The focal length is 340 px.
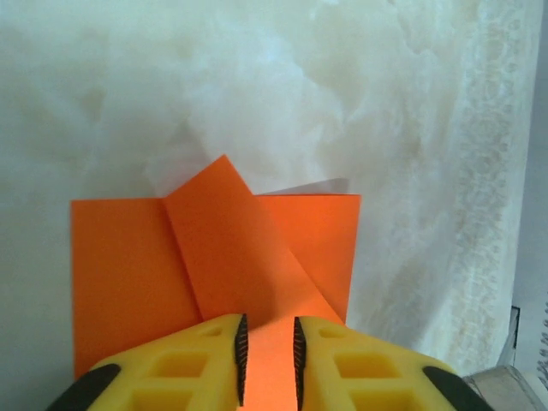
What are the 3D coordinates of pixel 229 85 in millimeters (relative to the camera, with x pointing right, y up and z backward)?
(-10, 32, -87)

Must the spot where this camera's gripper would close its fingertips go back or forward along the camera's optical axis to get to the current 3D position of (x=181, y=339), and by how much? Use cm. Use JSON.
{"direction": "back", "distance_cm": 1.9}

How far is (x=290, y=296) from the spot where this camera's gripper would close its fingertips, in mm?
13

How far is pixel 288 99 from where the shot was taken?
4.07 inches

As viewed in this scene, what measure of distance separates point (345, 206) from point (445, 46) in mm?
131

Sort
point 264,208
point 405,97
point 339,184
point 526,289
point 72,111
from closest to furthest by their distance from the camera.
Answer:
1. point 72,111
2. point 264,208
3. point 339,184
4. point 405,97
5. point 526,289

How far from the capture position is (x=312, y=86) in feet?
0.363

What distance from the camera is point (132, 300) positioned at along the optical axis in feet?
0.239

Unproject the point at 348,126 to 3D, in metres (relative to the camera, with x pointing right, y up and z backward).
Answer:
(0.031, 0.031, -0.129)

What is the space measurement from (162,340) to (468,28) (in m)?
0.256

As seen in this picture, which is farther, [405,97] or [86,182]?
[405,97]

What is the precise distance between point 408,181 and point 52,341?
0.539 ft

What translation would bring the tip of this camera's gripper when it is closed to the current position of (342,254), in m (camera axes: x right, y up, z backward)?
(0.028, 0.016, -0.039)

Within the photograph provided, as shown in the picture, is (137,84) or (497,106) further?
(497,106)

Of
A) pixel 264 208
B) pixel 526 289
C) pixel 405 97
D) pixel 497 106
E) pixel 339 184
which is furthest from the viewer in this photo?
pixel 526 289

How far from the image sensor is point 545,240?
0.528 m

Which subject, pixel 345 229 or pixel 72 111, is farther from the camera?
pixel 345 229

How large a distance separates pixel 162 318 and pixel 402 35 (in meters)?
0.154

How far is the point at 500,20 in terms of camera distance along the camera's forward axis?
26.9cm

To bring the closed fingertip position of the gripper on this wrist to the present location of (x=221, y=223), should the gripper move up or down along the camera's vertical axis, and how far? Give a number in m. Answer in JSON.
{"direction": "up", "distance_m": 0.031}

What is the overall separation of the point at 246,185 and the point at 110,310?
0.137ft

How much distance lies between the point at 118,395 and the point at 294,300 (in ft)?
0.191

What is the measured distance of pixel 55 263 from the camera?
0.063 meters

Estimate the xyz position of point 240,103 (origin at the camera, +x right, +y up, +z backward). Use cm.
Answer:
(-0.8, 2.8, -9.0)

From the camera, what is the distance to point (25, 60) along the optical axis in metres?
0.056

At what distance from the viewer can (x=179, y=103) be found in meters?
0.078

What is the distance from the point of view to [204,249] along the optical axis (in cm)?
8.2
